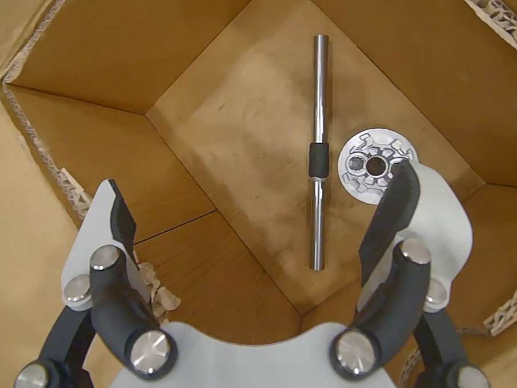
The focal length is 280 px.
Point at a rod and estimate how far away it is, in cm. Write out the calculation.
Pixel: (317, 147)
Edges: (319, 35), (319, 270)
Apparent span = 270 − 35 = 235 px
Actual span ≈ 22.4 cm
Depth = focal length × actual span / apparent span = 280 × 22.4 / 235 = 26.7 cm
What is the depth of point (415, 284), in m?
0.067
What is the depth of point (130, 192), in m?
0.217
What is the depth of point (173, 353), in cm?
6.0
